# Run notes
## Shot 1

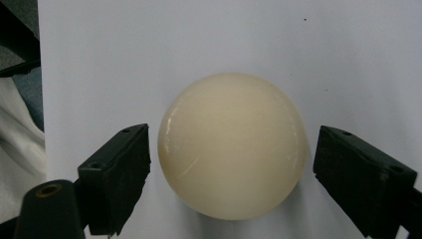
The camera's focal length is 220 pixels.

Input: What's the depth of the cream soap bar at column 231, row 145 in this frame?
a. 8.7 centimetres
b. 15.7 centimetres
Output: a
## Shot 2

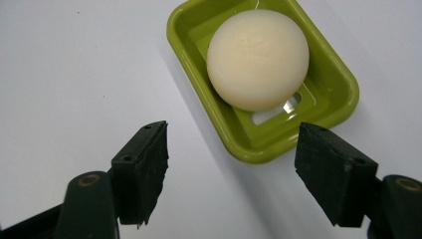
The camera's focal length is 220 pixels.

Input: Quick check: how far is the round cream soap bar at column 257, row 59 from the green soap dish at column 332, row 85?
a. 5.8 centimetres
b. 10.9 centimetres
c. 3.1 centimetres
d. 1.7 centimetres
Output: a
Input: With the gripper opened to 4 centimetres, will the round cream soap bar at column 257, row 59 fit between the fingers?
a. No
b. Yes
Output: a
